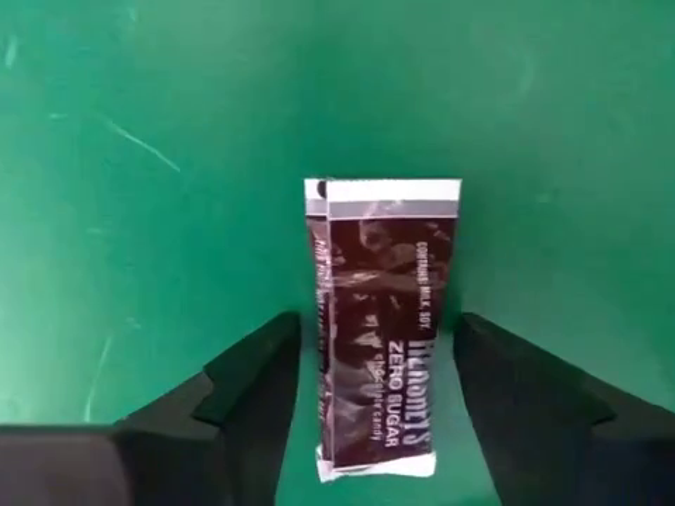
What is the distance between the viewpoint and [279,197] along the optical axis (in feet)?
0.329

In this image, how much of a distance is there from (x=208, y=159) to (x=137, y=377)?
0.059 metres

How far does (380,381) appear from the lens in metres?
0.098

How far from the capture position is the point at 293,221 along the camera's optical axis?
0.337 feet

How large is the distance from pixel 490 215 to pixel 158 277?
7.8 centimetres

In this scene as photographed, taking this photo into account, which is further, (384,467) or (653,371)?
(653,371)

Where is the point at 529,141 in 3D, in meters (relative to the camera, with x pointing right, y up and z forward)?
(0.043, 0.025, 0.102)

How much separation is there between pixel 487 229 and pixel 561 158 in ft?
0.076

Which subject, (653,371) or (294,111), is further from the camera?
(653,371)

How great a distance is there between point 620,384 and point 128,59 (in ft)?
0.492

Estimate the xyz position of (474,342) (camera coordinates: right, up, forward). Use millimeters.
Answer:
(28, -18, 92)

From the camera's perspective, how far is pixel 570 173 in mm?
106

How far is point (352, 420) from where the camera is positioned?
99 millimetres

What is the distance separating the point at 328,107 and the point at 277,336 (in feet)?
0.157

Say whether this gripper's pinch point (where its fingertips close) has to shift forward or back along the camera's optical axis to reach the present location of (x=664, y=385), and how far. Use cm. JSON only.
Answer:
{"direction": "forward", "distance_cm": 2.5}

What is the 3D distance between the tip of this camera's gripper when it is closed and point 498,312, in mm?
32

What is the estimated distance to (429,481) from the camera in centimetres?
13.0

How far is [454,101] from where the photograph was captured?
97mm

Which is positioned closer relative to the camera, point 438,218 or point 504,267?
point 438,218

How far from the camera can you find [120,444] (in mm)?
35

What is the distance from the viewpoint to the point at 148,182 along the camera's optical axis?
9.7 cm

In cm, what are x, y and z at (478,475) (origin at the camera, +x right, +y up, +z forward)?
(4.1, -6.5, 13.2)

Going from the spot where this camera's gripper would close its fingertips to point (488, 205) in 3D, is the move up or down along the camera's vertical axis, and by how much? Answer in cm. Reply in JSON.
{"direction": "up", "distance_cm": 3.1}

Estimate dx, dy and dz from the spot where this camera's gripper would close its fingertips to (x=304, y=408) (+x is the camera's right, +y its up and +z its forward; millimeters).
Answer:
(-19, -20, 8)

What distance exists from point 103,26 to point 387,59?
5.5 cm
